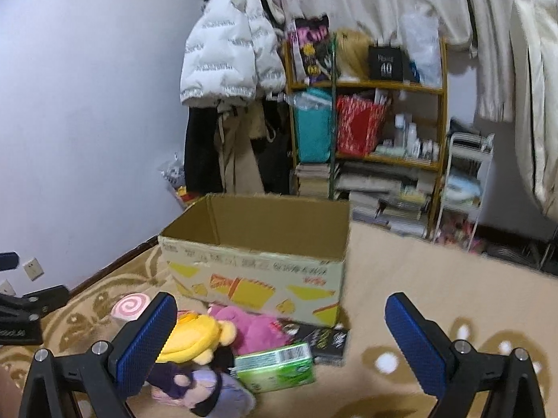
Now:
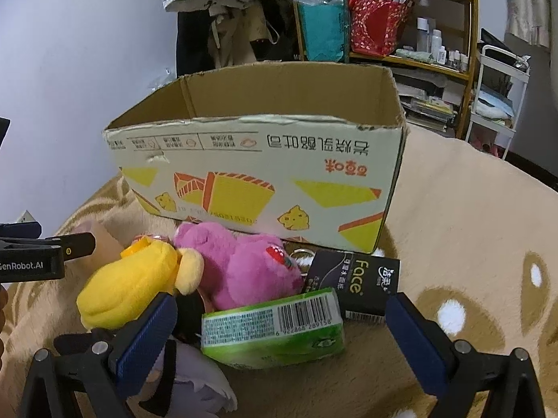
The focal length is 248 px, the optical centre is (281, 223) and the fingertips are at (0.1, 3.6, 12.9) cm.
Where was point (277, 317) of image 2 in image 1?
[277, 356]
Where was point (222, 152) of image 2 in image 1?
[247, 269]
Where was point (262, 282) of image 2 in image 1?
[268, 341]
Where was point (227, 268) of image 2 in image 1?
[246, 333]
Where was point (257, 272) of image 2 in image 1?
[265, 336]
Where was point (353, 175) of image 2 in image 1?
[318, 284]
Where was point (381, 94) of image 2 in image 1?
[340, 230]
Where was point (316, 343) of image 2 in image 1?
[298, 368]
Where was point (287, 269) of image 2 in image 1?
[282, 334]
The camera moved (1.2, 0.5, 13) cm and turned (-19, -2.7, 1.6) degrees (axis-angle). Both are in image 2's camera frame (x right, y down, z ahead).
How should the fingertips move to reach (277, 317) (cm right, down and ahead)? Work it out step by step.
Same point in image 1: (277, 356)
Lens distortion: too large to triangulate
Depth by eye ≈ 11.8 cm
Right of the camera ≈ -0.2 cm
Down from the camera ≈ 4.7 cm
Offset = (right, down, depth) - fingertips = (-0.2, 4.7, 11.8) - (0.1, 3.6, 12.9) = (-0.3, 1.1, -1.1) cm
If I closed now, would that point be between the fingertips? yes
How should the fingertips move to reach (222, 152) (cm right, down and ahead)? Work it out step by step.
Same point in image 1: (247, 269)
Lens distortion: small
Without the rotation = (247, 269) rotated by (19, 2.7, -1.6) degrees = (259, 187)
Parallax in x = 259 - 222 = 37 px
Pixels from centre = 259 - 281 = -22 px
Depth = (focal length * move right - pixels from centre * move ahead) / parallax = (248 * 1.2 - (-22) * 13) / 37 = (297.6 - (-286)) / 37 = 583.6 / 37 = 15.8 cm
Right of the camera ≈ -4.0 cm
Down from the camera ≈ -4.7 cm
Offset = (right, down, depth) - fingertips = (-4.0, -4.7, 15.8) - (0.1, 3.6, 12.9) = (-4.1, -8.3, 2.9) cm
If I closed now, would that point be between the fingertips? no
